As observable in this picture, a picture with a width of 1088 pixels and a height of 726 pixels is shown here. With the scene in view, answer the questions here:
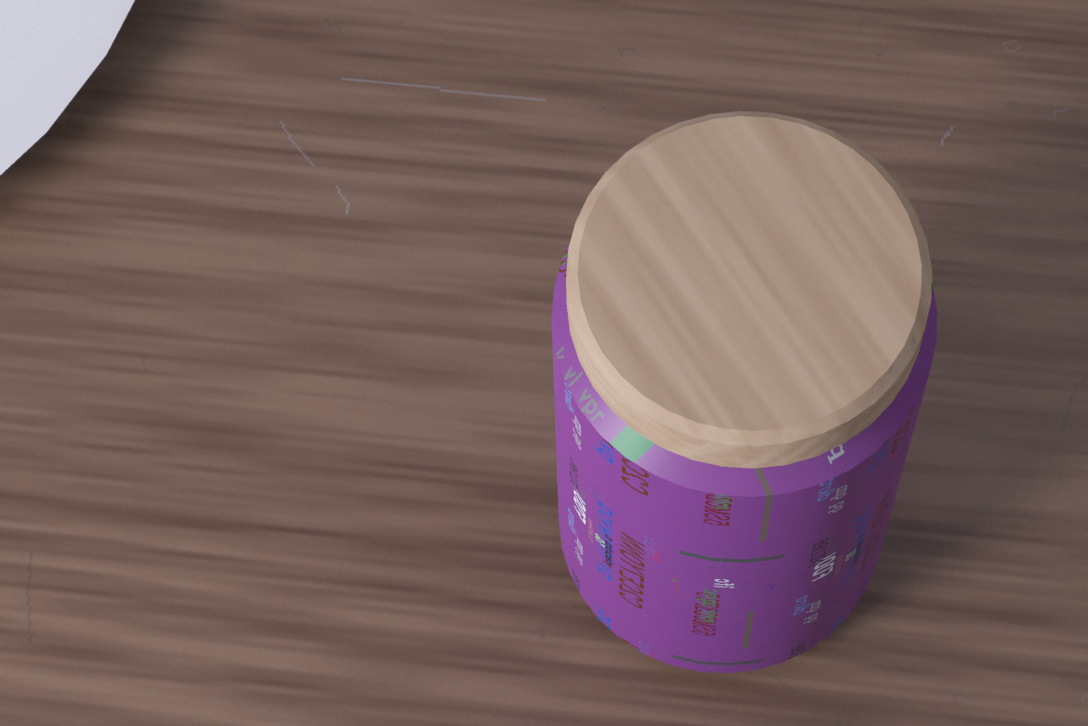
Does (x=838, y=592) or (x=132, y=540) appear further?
(x=132, y=540)

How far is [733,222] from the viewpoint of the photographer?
519 millimetres

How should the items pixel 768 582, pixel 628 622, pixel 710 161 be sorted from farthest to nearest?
pixel 628 622, pixel 768 582, pixel 710 161

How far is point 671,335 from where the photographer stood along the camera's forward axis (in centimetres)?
51.1

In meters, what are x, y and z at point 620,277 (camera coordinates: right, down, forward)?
(0.013, -0.015, 0.515)

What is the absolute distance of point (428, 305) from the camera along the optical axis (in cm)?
66.2

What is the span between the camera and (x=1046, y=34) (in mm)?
685

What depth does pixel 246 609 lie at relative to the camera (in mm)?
636

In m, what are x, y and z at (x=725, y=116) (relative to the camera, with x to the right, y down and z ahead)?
(0.032, -0.043, 0.527)

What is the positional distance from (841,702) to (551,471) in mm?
80

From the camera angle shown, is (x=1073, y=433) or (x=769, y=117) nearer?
(x=769, y=117)

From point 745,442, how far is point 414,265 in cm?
17.6

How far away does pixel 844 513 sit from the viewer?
1.792ft

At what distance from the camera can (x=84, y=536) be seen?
64.3 centimetres

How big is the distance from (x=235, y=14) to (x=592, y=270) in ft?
0.67

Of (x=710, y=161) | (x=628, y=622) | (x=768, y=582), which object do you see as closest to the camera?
(x=710, y=161)

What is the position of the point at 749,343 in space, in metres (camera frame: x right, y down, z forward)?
(0.035, -0.003, 0.510)

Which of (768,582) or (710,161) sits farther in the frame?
(768,582)

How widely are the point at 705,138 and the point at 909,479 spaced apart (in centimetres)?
14.5

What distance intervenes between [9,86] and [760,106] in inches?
6.67

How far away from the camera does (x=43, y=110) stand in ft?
2.17

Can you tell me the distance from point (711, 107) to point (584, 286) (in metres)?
0.17

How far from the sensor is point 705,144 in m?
0.52
